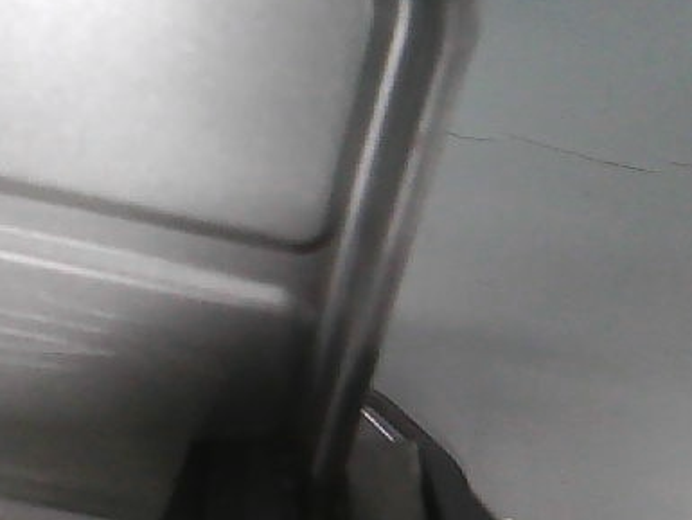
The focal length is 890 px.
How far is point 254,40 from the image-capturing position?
0.109m

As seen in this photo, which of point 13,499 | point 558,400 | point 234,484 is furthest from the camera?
point 558,400

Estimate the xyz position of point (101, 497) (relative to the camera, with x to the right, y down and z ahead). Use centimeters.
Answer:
(-3.4, 3.3, 12.3)

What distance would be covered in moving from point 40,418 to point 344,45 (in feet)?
0.209

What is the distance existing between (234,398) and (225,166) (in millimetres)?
31

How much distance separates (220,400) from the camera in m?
0.118

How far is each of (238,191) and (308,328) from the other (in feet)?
0.065

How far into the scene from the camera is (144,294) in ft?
0.377

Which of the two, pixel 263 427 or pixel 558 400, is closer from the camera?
pixel 263 427

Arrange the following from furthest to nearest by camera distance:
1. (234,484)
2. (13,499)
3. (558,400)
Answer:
(558,400), (13,499), (234,484)

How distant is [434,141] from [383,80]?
0.033ft

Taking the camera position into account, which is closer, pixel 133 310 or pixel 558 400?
pixel 133 310

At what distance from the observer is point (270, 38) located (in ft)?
0.358

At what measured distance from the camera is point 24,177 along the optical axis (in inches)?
4.42

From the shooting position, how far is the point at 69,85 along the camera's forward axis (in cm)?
10.9

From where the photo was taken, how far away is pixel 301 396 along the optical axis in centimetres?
11.3

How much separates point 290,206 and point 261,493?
1.48 inches

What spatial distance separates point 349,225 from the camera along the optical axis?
0.113 m

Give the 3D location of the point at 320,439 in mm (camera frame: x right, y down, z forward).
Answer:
(-3, 22, 107)

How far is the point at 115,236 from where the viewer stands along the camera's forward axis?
11.5 cm

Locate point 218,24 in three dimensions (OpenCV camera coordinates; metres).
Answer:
(-0.016, -0.029, 0.109)

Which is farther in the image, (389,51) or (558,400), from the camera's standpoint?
(558,400)
